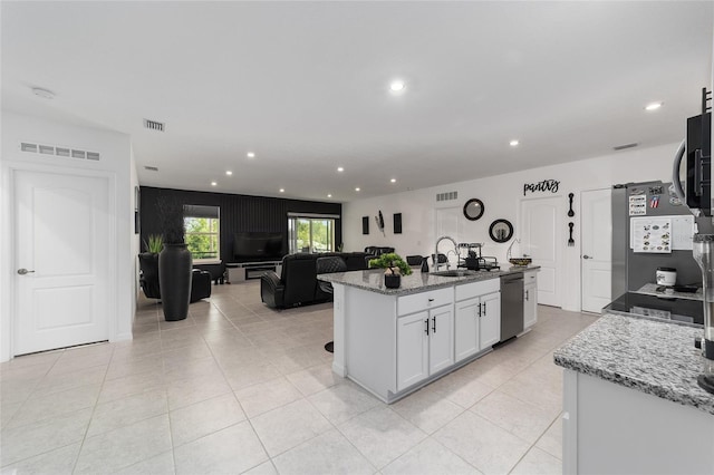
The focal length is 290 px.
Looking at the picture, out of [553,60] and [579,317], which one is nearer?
[553,60]

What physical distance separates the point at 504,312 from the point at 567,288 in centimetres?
269

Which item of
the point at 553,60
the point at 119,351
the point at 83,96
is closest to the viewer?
the point at 553,60

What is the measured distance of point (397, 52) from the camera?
6.66 ft

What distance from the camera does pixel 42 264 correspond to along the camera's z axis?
3.30 m

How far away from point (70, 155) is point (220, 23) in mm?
2948

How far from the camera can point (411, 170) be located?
224 inches

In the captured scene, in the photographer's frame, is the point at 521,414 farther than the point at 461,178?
No

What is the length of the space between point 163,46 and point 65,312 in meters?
3.33

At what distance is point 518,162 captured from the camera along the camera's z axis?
506cm

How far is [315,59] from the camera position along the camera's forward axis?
2.11m

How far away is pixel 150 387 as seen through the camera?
8.25 feet

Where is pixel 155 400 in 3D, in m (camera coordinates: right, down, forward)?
(-1.59, 1.29, 2.31)

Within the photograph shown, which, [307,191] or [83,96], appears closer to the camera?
[83,96]

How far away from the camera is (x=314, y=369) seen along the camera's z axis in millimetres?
2855

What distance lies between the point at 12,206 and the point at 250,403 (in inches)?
134

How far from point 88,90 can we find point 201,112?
2.85 ft

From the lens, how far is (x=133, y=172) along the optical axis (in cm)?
432

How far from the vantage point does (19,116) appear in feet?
10.1

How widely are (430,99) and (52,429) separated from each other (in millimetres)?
3846

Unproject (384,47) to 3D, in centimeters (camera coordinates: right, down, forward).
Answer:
(18, -128, 197)

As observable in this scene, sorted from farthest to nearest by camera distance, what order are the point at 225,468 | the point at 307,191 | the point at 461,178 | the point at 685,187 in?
the point at 307,191, the point at 461,178, the point at 225,468, the point at 685,187

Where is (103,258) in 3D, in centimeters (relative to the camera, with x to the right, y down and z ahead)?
(-309, 25, 357)
